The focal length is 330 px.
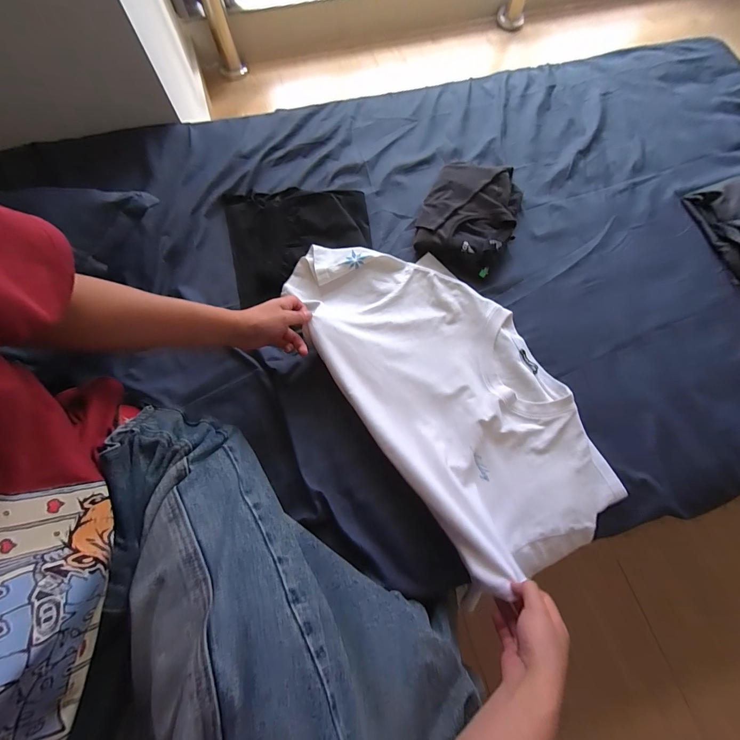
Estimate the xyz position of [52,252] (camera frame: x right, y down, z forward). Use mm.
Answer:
(-277, -102, 291)

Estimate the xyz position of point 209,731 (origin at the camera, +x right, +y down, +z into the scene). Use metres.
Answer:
(-0.108, 0.243, 0.225)

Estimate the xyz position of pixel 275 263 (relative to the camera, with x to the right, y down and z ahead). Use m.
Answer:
(-0.174, -0.195, 0.613)

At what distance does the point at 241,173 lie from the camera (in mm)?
685

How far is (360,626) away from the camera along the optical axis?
1.086 feet

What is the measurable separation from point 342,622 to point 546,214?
0.77 m

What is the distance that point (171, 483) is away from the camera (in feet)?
1.12

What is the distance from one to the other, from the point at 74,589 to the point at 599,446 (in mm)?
652

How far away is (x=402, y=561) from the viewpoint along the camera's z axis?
1.552 feet

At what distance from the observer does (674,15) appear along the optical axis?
4.681 feet

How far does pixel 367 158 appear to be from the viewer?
712mm

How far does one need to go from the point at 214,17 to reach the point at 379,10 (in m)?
0.61

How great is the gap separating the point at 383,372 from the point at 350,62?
1.43 m

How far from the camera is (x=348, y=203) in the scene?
26.15 inches

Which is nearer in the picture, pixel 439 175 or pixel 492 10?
pixel 439 175

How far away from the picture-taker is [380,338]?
0.57 m

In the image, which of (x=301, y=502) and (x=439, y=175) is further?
(x=439, y=175)

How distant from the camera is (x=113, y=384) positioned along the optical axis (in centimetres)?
40.5

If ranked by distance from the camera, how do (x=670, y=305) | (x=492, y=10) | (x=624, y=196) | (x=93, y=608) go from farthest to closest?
1. (x=492, y=10)
2. (x=624, y=196)
3. (x=670, y=305)
4. (x=93, y=608)

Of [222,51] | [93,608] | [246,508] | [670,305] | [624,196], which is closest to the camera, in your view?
[93,608]

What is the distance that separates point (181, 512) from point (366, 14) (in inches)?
70.99

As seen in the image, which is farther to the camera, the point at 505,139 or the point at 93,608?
the point at 505,139

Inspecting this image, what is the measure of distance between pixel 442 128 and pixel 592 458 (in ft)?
2.40
